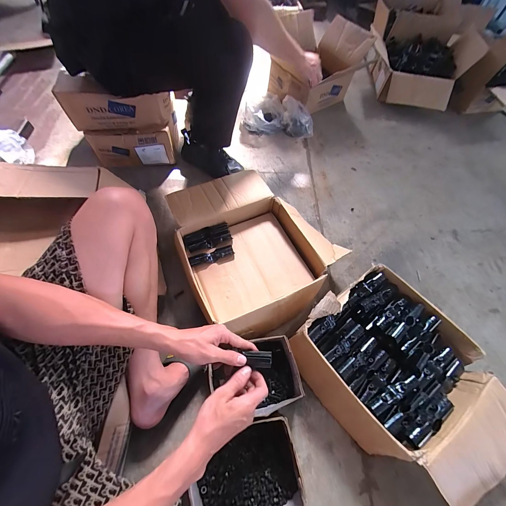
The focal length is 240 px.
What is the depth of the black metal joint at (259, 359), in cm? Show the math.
Endpoints: (242, 354), (272, 354)
Actual span ≈ 5.2 cm
Span in the image = 272 − 242 = 30 px
Distance from the camera = focal length × actual span / span in the image = 240 × 5.2 / 30 = 41.6 cm
